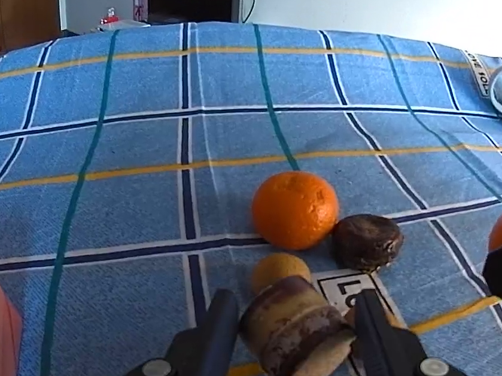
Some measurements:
Operator: Is the blue checked cloth or is the dark brown fruit the farther one from the camera?
Robot: The blue checked cloth.
